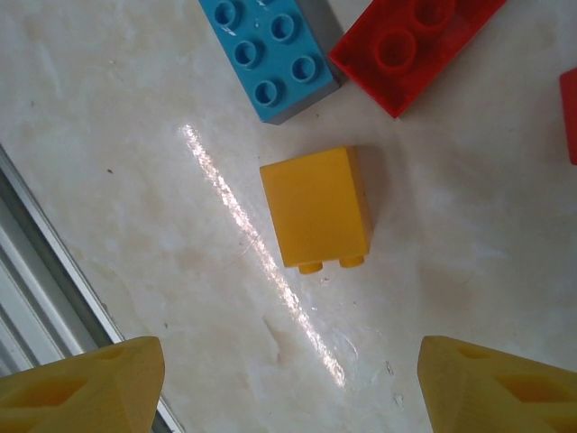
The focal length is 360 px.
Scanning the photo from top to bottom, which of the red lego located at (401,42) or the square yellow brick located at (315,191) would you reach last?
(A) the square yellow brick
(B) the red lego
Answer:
(A)
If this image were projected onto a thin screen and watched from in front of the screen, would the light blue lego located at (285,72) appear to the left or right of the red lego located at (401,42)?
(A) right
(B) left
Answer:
(B)
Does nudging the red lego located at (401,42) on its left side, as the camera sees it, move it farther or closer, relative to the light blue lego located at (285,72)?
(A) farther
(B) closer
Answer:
(A)
